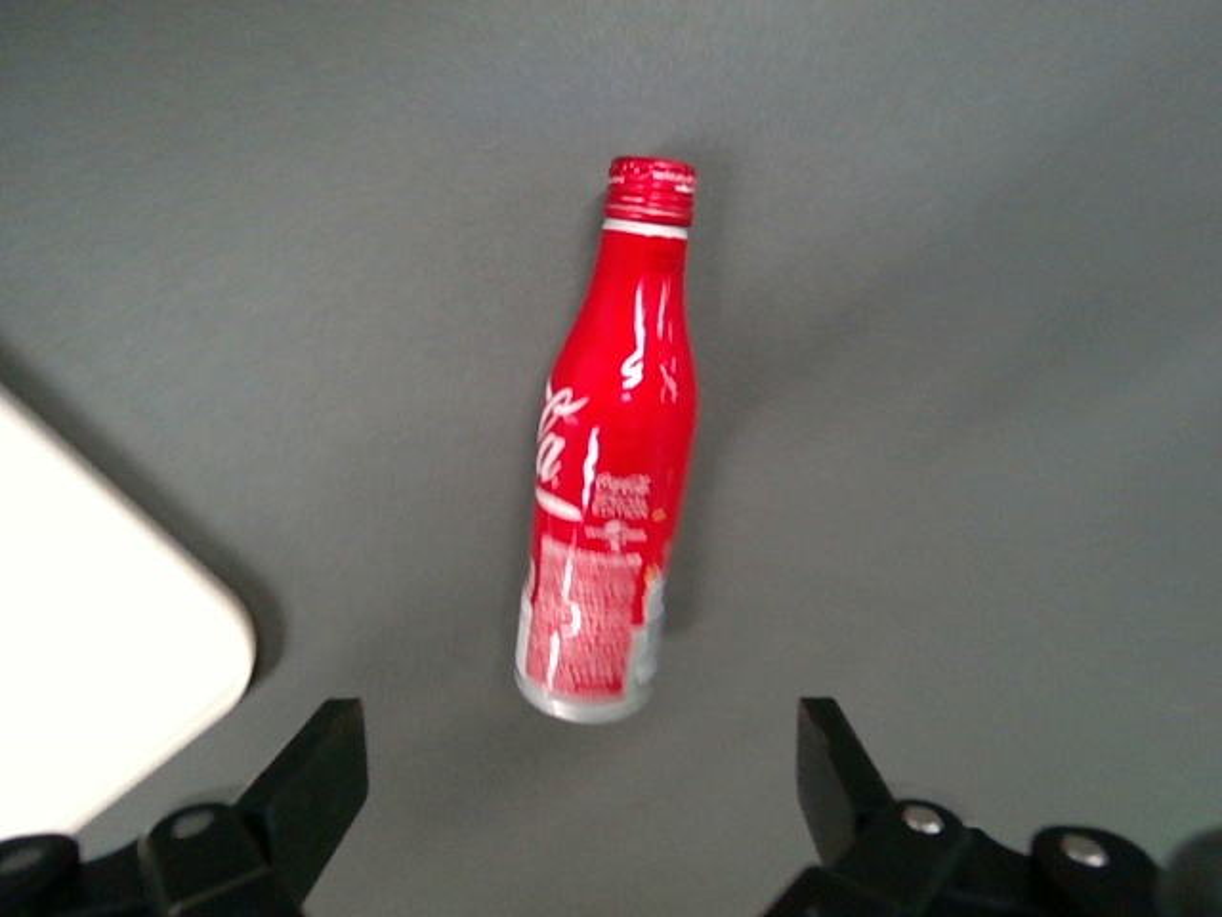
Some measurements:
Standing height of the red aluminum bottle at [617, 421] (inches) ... 2
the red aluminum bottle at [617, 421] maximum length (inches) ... 7
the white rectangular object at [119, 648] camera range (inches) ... 11
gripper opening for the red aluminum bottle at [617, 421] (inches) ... 2
